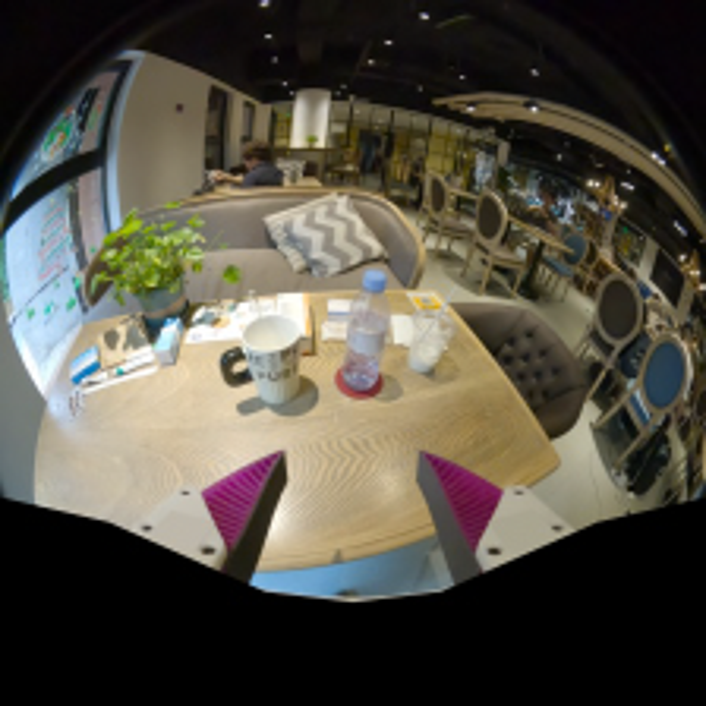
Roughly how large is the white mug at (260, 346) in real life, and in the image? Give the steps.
Physical span ≈ 12.2 cm
Opposite edges: (260, 319), (260, 395)
Apparent span = 395 − 319 = 76 px
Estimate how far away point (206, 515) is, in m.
0.075
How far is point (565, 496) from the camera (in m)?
1.029
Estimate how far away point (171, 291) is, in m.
0.504
